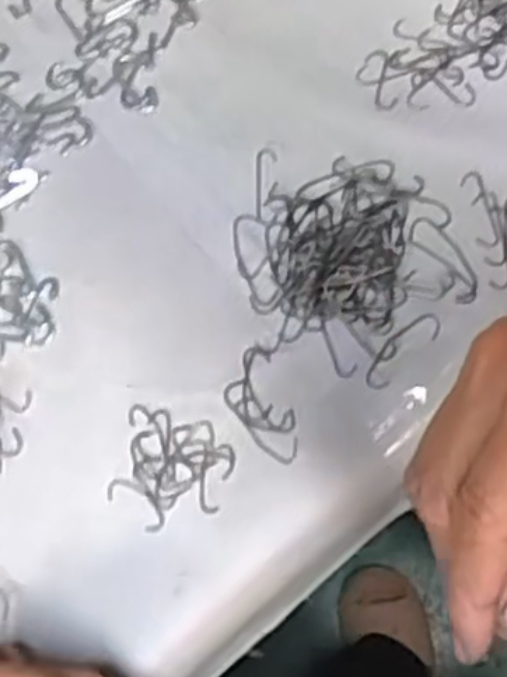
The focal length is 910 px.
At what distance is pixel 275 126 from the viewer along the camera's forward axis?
47.9 centimetres

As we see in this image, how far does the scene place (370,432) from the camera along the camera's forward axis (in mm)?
436

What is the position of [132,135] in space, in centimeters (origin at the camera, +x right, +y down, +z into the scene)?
(-6.5, -11.0, 49.3)

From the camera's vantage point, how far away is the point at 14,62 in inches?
20.25

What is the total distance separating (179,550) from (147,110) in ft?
0.76

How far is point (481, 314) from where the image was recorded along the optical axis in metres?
0.44

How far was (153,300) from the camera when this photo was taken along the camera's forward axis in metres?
0.47

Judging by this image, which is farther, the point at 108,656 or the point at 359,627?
the point at 359,627

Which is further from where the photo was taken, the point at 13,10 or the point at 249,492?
the point at 13,10

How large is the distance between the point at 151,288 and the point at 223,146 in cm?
8.4

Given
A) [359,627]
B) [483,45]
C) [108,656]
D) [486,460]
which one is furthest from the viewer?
[359,627]

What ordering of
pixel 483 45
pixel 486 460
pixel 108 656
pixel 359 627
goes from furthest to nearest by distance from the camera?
pixel 359 627, pixel 483 45, pixel 108 656, pixel 486 460

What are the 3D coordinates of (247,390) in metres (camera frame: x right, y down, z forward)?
(-0.002, 0.025, 0.452)

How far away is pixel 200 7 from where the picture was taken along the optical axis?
19.95 inches

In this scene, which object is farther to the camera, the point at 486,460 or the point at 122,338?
the point at 122,338

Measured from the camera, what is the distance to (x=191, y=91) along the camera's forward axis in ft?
1.62

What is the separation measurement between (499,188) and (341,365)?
12.3 centimetres

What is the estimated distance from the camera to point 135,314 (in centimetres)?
47.3

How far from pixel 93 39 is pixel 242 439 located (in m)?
0.24

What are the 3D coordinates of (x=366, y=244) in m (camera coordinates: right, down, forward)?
(0.058, -0.048, 0.459)

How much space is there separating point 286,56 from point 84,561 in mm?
281

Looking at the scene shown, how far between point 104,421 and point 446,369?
0.558 feet

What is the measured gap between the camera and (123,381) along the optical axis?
46.4 cm
